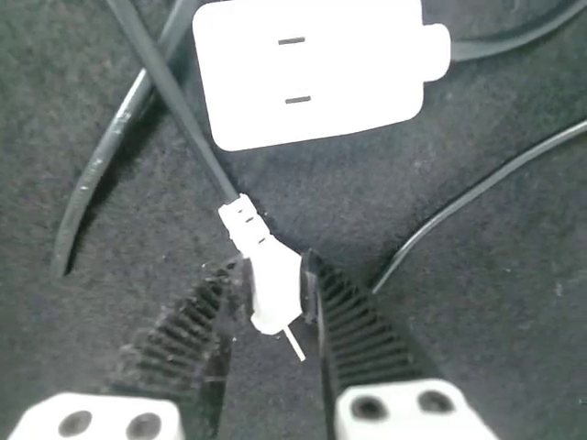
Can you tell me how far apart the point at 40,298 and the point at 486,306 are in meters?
0.140

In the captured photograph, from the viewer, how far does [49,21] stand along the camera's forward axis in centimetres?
10.0

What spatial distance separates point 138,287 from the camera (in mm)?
129

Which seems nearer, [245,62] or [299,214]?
[245,62]

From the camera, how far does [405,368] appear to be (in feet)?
0.281

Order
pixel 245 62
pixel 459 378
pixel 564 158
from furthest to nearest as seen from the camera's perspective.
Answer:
pixel 459 378 > pixel 564 158 > pixel 245 62

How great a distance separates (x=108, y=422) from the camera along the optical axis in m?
0.070

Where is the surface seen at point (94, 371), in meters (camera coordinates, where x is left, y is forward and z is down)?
(0.066, 0.142, 0.054)

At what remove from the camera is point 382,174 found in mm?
116

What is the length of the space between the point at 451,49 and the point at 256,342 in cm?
10.3

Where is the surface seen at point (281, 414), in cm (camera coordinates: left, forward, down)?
(0.2, 15.1, 7.3)

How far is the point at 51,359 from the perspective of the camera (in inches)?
5.52

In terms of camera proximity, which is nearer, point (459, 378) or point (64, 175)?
point (64, 175)

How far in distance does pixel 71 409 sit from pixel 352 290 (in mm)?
67

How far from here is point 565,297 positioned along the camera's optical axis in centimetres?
13.1

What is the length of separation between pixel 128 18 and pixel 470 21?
0.268ft

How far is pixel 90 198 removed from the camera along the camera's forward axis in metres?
0.118

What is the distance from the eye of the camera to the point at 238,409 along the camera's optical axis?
0.489 feet

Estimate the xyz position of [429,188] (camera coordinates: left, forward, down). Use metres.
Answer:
(-0.040, 0.117, -0.007)

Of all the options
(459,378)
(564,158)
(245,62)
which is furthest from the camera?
(459,378)

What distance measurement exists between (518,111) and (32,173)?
0.131 m

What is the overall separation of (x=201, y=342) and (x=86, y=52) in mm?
75
